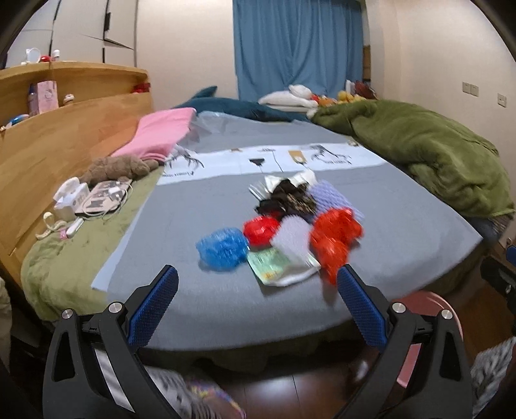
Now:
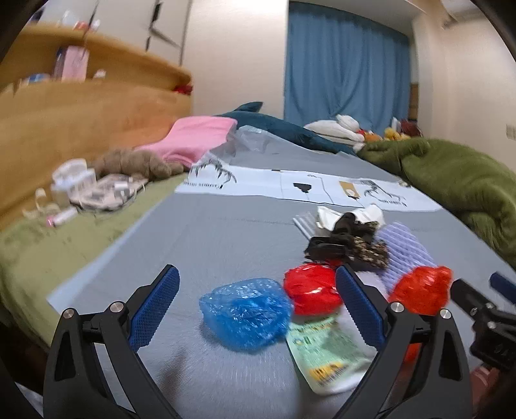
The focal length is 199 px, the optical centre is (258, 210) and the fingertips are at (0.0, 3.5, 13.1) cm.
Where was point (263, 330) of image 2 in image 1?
[232, 255]
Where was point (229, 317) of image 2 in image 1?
[213, 251]
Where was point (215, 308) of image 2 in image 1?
[205, 247]
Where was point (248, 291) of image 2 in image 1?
[222, 236]
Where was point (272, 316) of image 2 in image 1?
[236, 247]
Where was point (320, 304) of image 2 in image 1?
[264, 238]
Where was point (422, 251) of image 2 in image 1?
[342, 199]
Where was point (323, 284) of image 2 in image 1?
[266, 226]
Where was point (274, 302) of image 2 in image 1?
[237, 239]
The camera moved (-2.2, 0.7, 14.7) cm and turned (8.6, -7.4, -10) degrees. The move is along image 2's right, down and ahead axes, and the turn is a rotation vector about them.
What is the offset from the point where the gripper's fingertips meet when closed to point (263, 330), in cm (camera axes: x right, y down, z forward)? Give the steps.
Match in image 1: (232, 255)
Lens distortion: too large to triangulate
Depth ≈ 14.8 cm
Right of the camera ≈ 0.4 cm
Down from the camera ≈ 10.3 cm
Offset = (right, down, depth) − fingertips = (0.4, 10.3, 14.8) − (0.0, 3.5, 13.1) = (0.4, 6.8, 1.7) cm
Between the fingers? no
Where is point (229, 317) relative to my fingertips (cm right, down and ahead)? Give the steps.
Match in image 1: (213, 251)
Lens distortion: too large to triangulate
Depth ≈ 15.0 cm
Right of the camera ≈ -2.5 cm
Down from the camera ≈ 9.1 cm
Offset = (right, down, depth) − fingertips = (-2.5, 9.1, 15.0) − (0.0, 3.5, 13.1) = (-2.5, 5.6, 1.9) cm
Between the fingers? no
